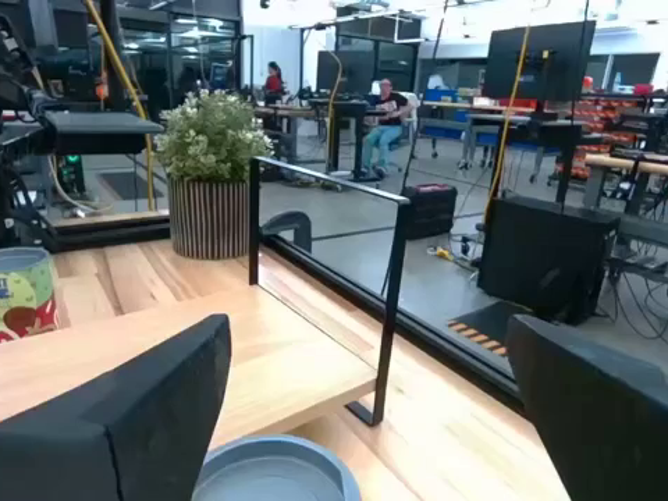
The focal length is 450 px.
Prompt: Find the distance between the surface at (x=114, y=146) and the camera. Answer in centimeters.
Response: 98.8

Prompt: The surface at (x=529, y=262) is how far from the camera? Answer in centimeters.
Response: 225.7

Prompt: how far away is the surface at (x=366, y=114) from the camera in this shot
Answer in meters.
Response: 4.248

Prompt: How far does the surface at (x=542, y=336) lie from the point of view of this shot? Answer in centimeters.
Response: 9.4

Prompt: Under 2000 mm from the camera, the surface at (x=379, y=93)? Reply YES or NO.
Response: NO

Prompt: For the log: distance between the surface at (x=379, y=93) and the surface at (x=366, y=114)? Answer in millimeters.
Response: 262

